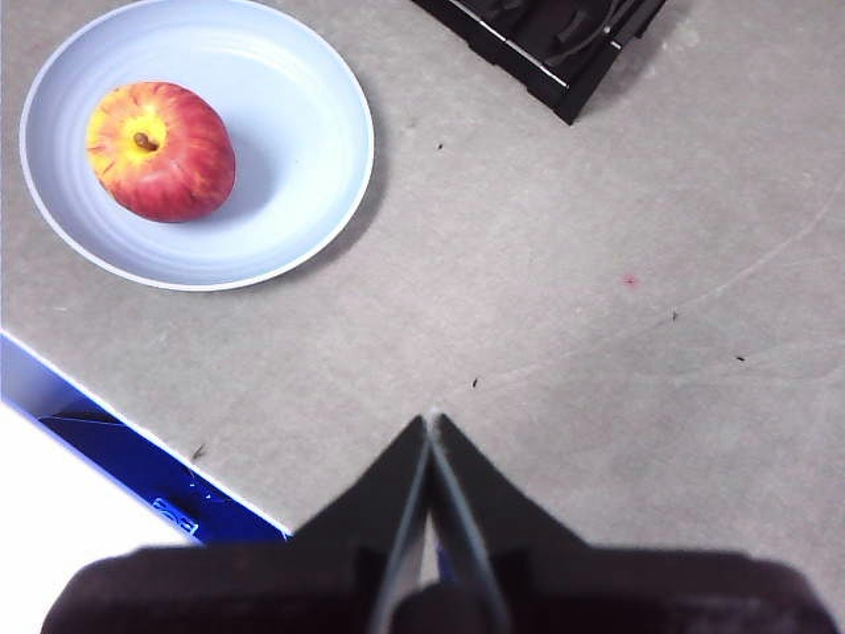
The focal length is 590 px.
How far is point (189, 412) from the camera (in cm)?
33.0
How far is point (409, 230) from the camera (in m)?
0.387
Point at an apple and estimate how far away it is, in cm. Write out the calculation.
Location: (161, 151)
Endpoints: (161, 82), (161, 222)
Apparent span = 222 - 82 = 140 px
Physical span: about 7.1 cm
Distance from the camera = focal length * physical span / apparent span = 590 * 7.1 / 140 = 29.9 cm
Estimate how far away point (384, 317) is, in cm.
36.7
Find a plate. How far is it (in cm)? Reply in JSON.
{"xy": [284, 118], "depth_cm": 39.3}
